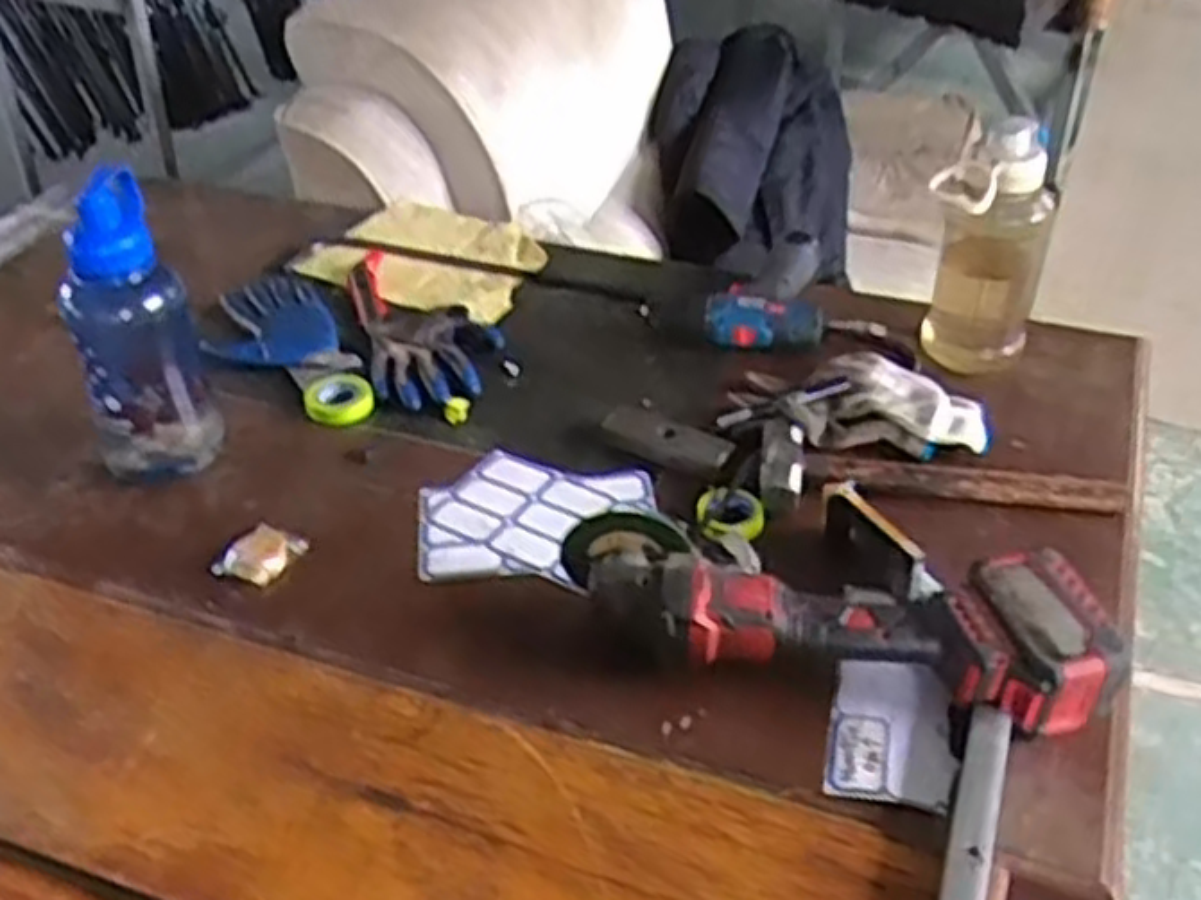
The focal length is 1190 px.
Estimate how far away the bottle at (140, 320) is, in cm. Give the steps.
Opposite edges: (97, 168), (186, 474)
True size ~ 28.3 cm
Apparent size = sqrt((186 - 97)**2 + (474 - 168)**2) = 319 px
Distance = focal length * true size / apparent size = 1190 * 28.3 / 319 = 105.6 cm
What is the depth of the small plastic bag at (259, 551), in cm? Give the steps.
Opposite edges: (210, 571), (308, 542)
True size ~ 8.7 cm
Apparent size = sqrt((308 - 210)**2 + (571 - 542)**2) = 102 px
Distance = focal length * true size / apparent size = 1190 * 8.7 / 102 = 101.5 cm
